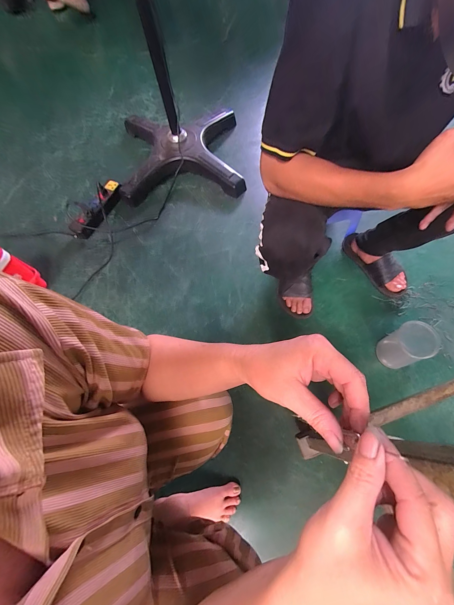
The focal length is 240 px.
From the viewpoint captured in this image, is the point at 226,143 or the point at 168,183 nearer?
the point at 168,183

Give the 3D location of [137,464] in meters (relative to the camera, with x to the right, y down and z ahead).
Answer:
(-0.097, 0.183, 0.256)

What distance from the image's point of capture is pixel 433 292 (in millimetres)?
768

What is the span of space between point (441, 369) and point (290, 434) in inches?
19.59

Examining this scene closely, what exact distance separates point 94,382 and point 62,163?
48.35 inches

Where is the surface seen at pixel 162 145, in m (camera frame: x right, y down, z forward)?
(-0.234, -0.582, 1.060)

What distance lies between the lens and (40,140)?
123.6 cm

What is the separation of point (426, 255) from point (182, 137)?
3.301 ft

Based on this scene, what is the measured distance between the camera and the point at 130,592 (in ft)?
0.638

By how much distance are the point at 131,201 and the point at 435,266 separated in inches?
45.00

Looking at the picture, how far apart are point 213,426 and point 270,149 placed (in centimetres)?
46.0

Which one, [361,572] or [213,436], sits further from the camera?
[213,436]

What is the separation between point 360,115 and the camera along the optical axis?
0.443m

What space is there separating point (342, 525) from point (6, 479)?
0.187 meters

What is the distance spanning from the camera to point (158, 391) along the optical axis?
324 mm

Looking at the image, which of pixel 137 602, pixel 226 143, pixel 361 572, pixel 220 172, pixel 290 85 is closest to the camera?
pixel 361 572

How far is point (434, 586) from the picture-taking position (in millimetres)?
91

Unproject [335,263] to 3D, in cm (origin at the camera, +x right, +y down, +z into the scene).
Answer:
(39.1, -12.6, 85.8)

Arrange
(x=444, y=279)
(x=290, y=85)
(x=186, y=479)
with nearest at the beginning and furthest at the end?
1. (x=290, y=85)
2. (x=186, y=479)
3. (x=444, y=279)

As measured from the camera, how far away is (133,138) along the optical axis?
4.029 ft

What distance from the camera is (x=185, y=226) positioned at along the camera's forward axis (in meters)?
0.974

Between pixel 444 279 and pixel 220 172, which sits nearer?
pixel 444 279

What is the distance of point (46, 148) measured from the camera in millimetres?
1184
